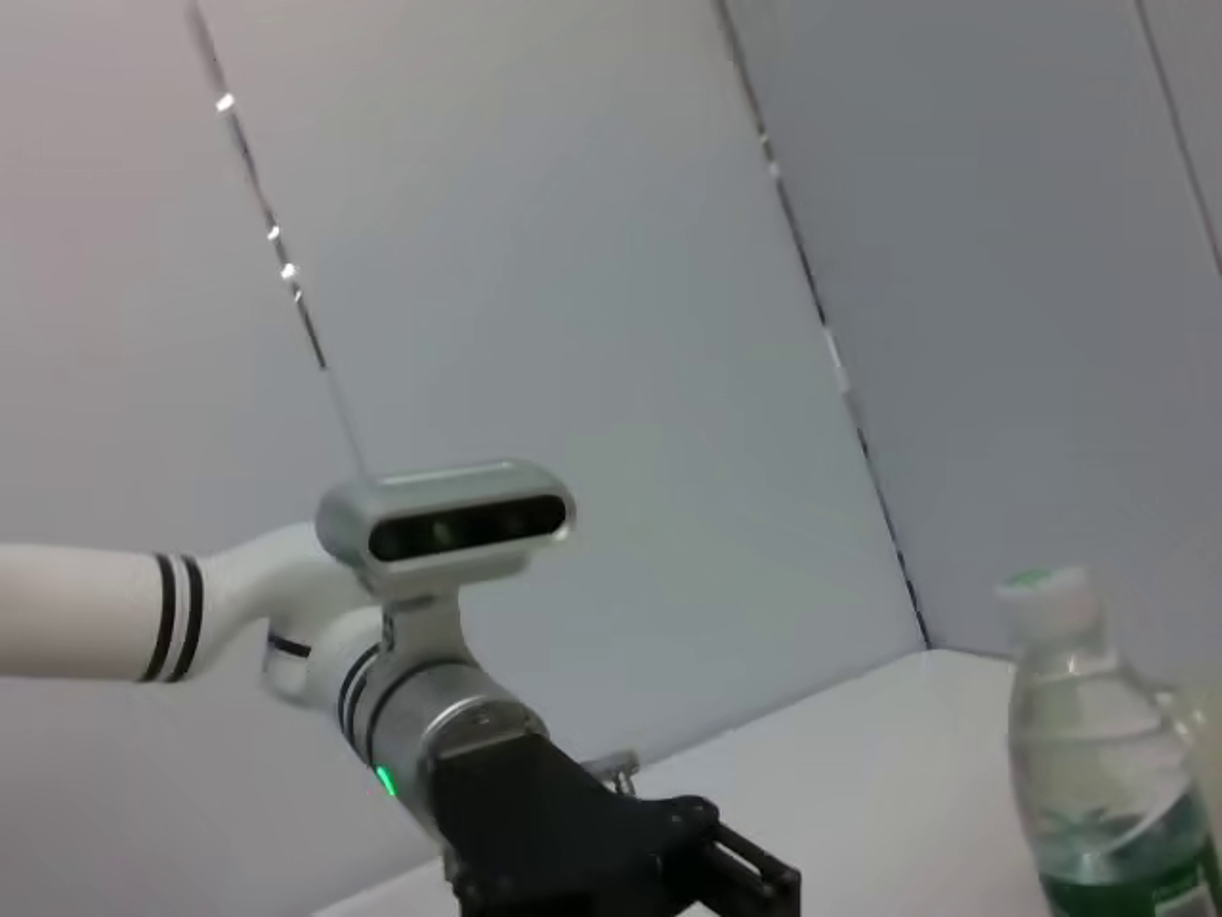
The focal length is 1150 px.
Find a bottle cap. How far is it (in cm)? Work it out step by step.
Position in the image: (1045, 602)
Edges: (1007, 618), (1092, 590)
Size in the image = sqrt((1092 - 1007)^2 + (618 - 590)^2) = 89 px
Real size: about 2.9 cm
Depth = focal length * real size / size in the image = 1150 * 2.9 / 89 = 37.5 cm
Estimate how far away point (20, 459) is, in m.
0.809
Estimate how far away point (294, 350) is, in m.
0.864
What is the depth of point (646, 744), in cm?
92.9
